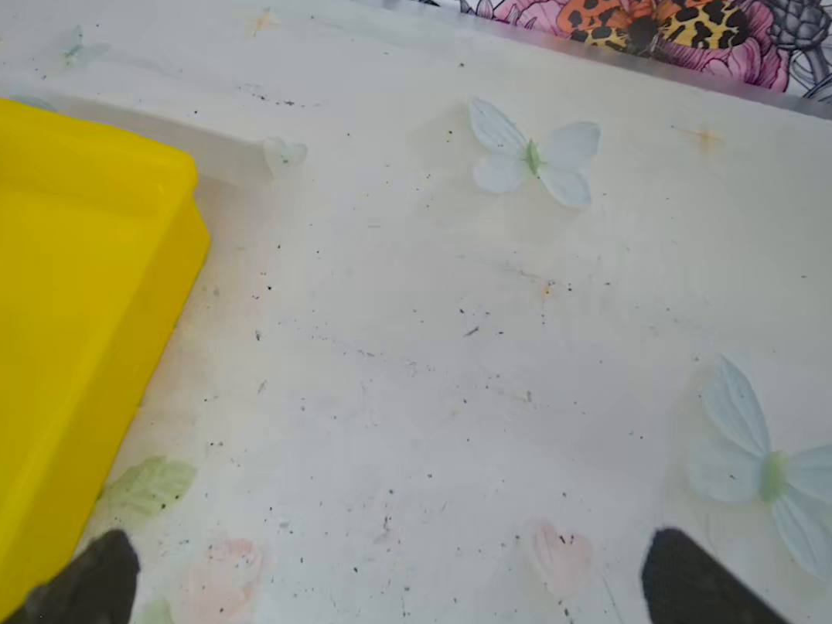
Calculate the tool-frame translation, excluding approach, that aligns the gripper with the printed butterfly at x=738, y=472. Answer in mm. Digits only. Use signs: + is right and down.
(206, 153)
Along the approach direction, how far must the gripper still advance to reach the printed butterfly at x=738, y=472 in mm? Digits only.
155
